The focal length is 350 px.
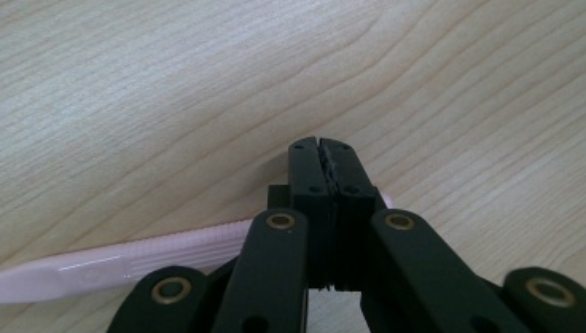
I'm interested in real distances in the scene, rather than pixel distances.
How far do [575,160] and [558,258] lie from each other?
0.130ft

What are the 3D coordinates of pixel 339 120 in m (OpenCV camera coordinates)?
(0.015, -0.015, 0.113)

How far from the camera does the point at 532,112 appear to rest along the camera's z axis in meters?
0.129

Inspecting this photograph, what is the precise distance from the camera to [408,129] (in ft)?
0.391

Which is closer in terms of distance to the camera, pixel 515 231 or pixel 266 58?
pixel 266 58

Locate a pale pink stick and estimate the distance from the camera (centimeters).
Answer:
(105, 262), 10.2 centimeters

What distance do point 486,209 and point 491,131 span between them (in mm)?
29

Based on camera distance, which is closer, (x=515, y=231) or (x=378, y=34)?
(x=378, y=34)

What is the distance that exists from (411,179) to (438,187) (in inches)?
0.44

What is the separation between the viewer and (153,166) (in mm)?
102

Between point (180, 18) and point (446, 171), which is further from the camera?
point (446, 171)

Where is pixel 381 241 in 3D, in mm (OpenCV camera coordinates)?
(17, 15, 69)

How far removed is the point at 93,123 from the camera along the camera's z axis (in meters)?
0.097

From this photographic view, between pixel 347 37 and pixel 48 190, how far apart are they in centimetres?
10.1

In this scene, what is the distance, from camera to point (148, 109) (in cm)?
10.0

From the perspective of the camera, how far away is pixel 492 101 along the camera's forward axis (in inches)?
4.92

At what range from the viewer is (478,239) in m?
0.131

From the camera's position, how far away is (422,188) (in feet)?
0.403
